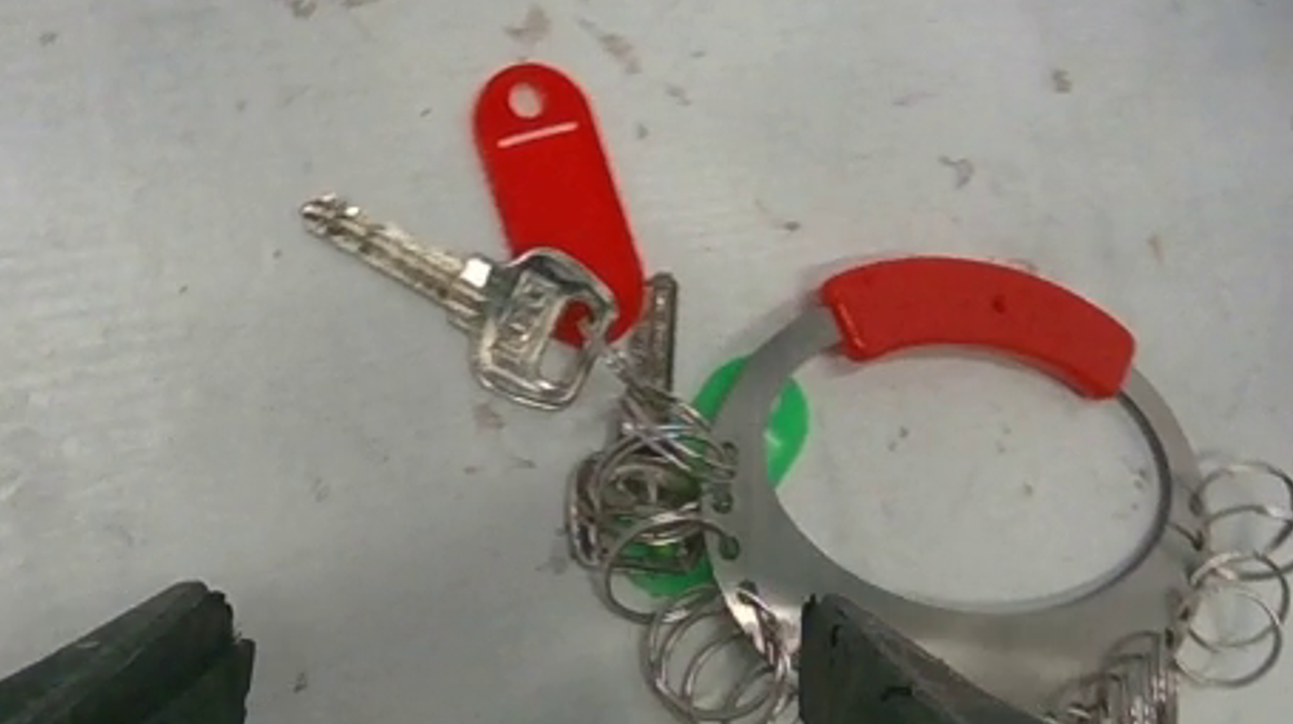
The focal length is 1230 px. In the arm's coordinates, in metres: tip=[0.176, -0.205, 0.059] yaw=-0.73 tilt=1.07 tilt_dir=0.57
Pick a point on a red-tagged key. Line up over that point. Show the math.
Red-tagged key: at (532, 123)
Where the gripper would land: (390, 613)
Offset right in the picture ≈ 0.021 m
Offset up in the picture ≈ 0.082 m
Picture right, in the arm's axes = (cos(yaw), sin(yaw)) = (cos(-0.73), sin(-0.73)) = (0.745, -0.667)
Picture up, in the arm's axes = (-sin(yaw), cos(yaw)) = (0.667, 0.745)
Move = offset right × picture right + offset up × picture up = 0.021 × (0.745, -0.667) + 0.082 × (0.667, 0.745) = (0.070, 0.047) m
New position = tip + move = (0.176, -0.205) + (0.070, 0.047) = (0.246, -0.158) m
Distance to move = √(0.070² + 0.047²) = 0.084 m
Lined up to begin with (within 0.02 m)? 0.084 ≥ 0.02, so no
